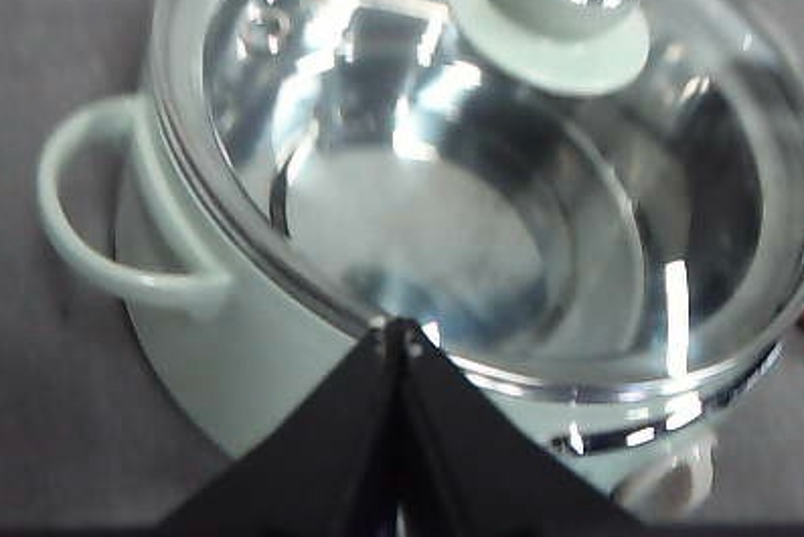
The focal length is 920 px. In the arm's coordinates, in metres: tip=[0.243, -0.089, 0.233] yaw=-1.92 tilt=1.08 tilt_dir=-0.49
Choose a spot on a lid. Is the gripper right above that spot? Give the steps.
Lid: at (442, 114)
Spot straight below the gripper: below the image
Gap right in the image ≈ 0.069 m
Gap up in the image ≈ 0.226 m
Image right, in the arm's axes = (cos(yaw), sin(yaw)) = (cos(-1.92), sin(-1.92)) = (-0.342, -0.940)
Image up, in the arm's axes = (-sin(yaw), cos(yaw)) = (0.940, -0.342)
Move = gap right × image right + gap up × image up = 0.069 × (-0.342, -0.940) + 0.226 × (0.940, -0.342) = (0.189, -0.142) m
Goal = tip + move = (0.243, -0.089) + (0.189, -0.142) = (0.432, -0.231) m
Length of the move = √(0.189² + (-0.142)²) = 0.236 m
Lined up (within 0.02 m)? 0.236 ≥ 0.02, so no
